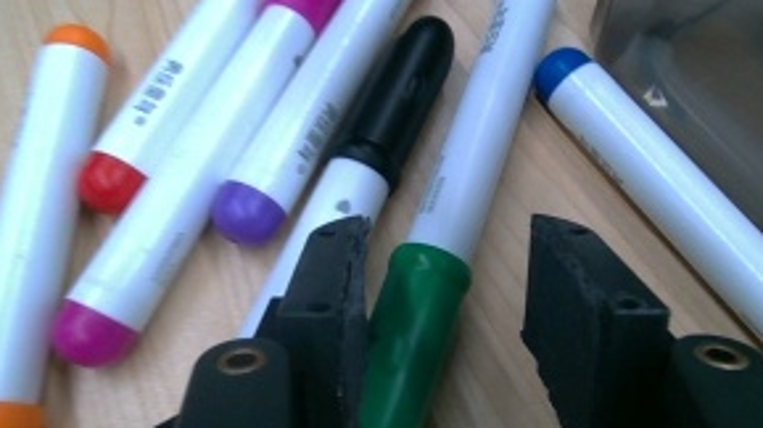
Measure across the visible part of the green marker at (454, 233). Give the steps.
Real size ≈ 1.4 cm
Edges: (414, 221), (477, 240)
Apparent size = √((477 - 414)² + (240 - 221)²) = 66 px
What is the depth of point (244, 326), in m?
0.10
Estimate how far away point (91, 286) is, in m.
0.11
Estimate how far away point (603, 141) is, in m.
0.13
